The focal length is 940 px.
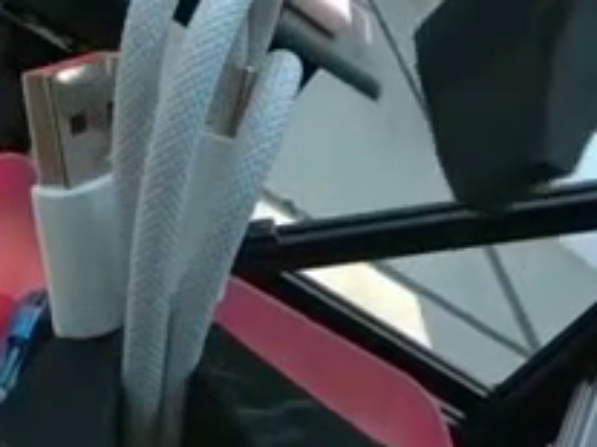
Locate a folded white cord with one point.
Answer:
[183,134]

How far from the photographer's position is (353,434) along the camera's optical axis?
0.080 m

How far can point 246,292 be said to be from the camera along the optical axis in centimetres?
49.8

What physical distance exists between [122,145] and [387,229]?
1.547ft

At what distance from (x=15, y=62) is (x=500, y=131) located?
1.425 ft

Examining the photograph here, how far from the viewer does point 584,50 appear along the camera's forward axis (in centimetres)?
12.3

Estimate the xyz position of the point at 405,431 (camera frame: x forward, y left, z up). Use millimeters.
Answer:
(515, -51, -107)

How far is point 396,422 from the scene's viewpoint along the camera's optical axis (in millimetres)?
517

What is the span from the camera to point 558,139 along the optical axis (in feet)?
0.375

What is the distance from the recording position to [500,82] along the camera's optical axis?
5.00 inches

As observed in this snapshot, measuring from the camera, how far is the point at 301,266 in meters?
0.563

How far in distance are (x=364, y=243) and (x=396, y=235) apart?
0.018 metres

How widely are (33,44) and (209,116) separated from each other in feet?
1.447

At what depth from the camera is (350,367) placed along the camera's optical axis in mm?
513

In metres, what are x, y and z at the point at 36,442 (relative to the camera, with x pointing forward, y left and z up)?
(0.071, 0.020, -0.017)
